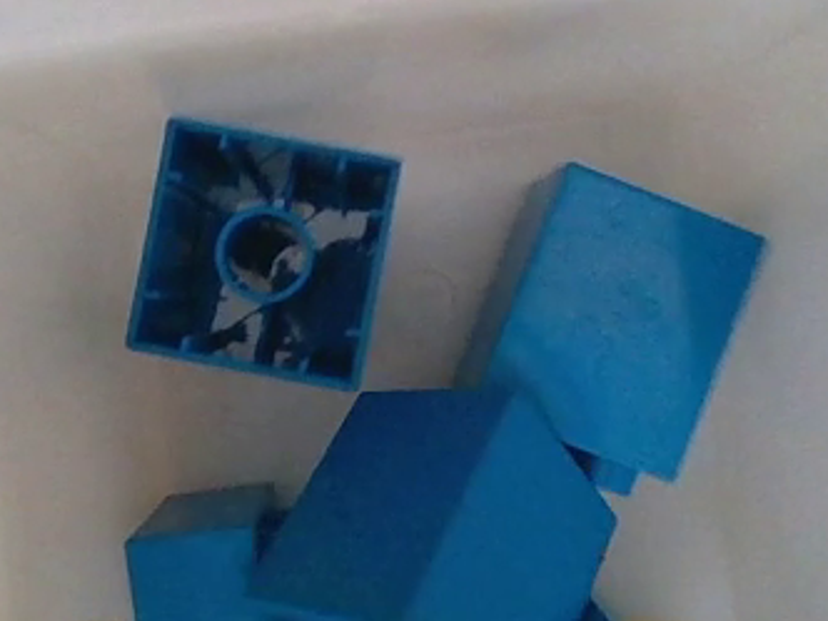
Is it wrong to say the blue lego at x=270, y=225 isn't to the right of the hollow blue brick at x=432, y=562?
no
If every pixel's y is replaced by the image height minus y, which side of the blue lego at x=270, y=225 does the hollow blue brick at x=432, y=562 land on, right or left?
right
